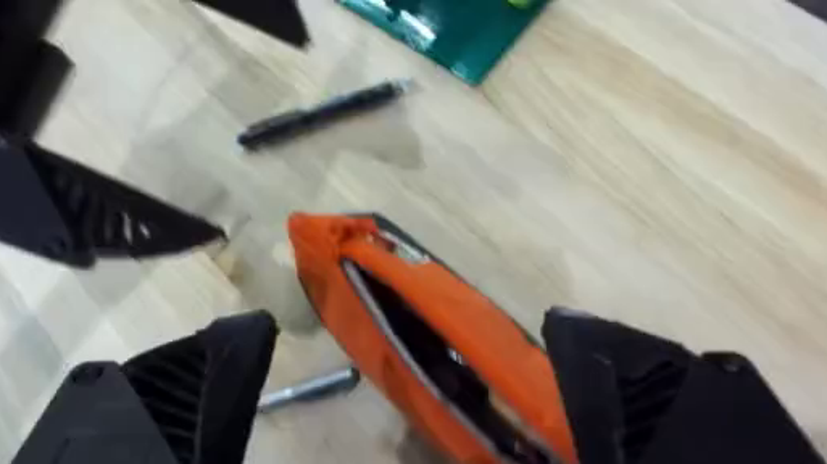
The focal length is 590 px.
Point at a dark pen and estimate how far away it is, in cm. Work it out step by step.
Location: (295, 121)
Edges: (240, 141), (409, 84)
Apparent size = √((409 - 240)² + (141 - 84)²) = 178 px
Real size ≈ 13.8 cm
Depth = focal length · real size / apparent size = 590 · 13.8 / 178 = 45.7 cm
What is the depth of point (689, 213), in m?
0.38
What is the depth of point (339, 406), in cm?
39.9
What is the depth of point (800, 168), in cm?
36.6
